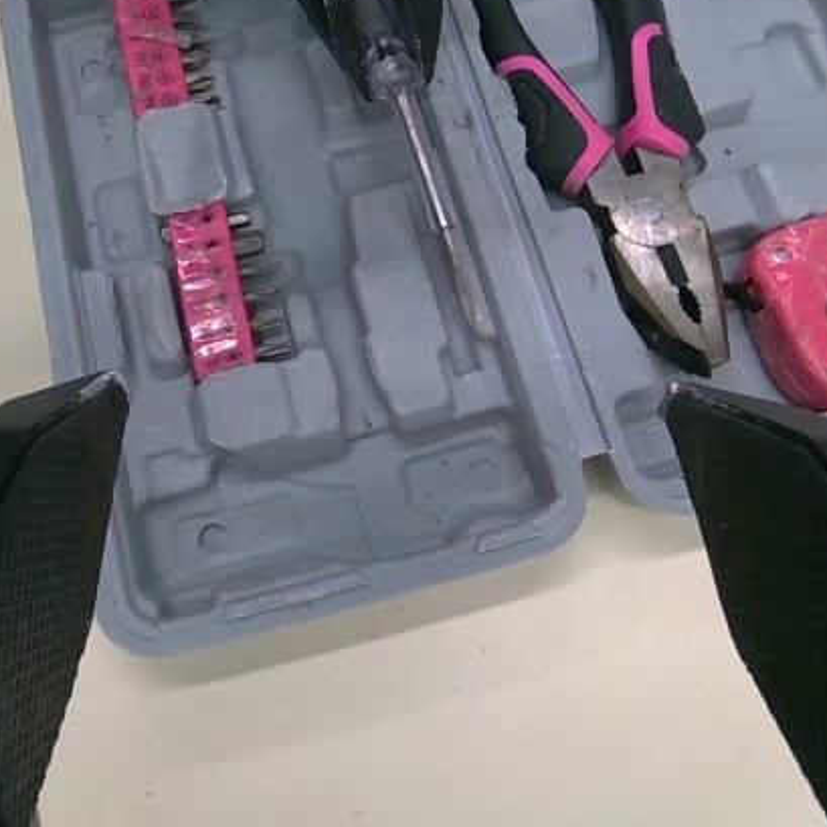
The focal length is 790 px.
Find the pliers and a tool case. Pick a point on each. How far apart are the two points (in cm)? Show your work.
Pliers: pixel (629, 180), depth ≈ 21.6 cm
Tool case: pixel (377, 464), depth ≈ 20.5 cm
Offset across the image ≈ 10.3 cm
Depth offset = 21.6 - 20.5 = 1.1 cm
Total distance = √(offset across the image² + depth offset²) = √(10.3² + 1.1²) = 10.4 cm
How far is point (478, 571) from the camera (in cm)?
18.9
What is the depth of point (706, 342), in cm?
20.3
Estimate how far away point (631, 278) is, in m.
0.210
